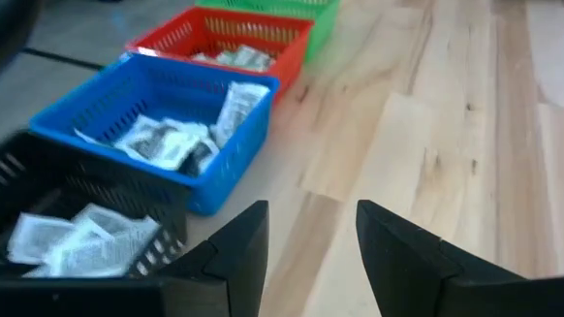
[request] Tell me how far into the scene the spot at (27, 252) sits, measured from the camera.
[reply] Around 213 mm
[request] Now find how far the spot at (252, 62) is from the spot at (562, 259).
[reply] Around 301 mm
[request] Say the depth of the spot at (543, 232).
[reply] Around 202 mm
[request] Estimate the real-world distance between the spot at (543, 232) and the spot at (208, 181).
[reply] Around 219 mm
